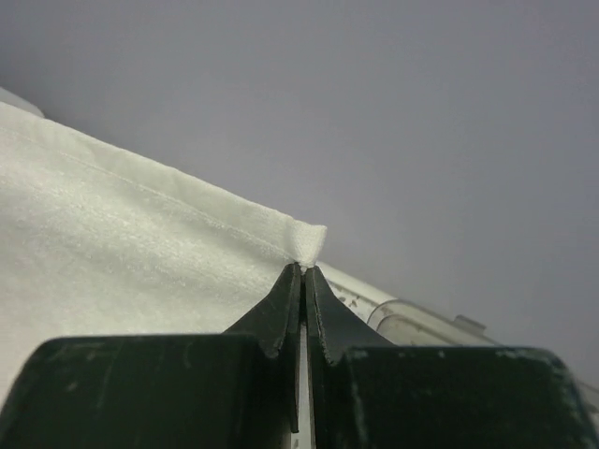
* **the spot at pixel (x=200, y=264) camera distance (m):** 0.165
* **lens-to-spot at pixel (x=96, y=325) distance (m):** 0.202
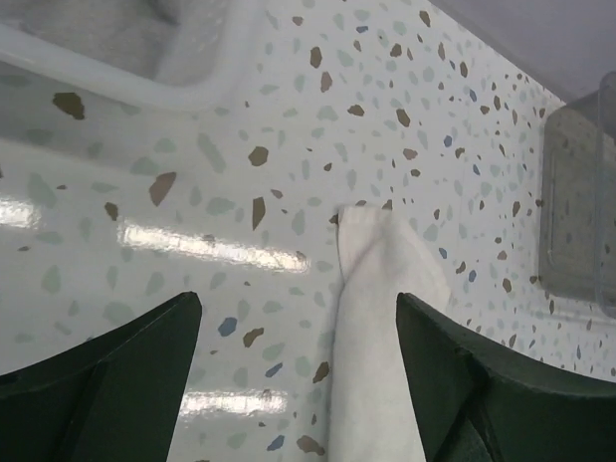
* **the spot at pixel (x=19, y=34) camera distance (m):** 0.152
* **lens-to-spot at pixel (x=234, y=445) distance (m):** 0.287
